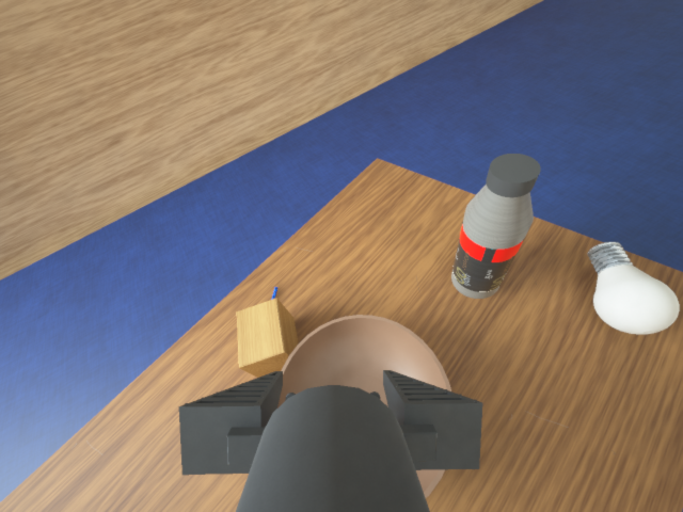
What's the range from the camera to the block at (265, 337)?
261 mm.
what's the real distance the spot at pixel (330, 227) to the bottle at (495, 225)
226 mm.
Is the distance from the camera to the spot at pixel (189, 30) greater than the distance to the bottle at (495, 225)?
Yes.
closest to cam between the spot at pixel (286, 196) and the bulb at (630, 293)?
The bulb at (630, 293).
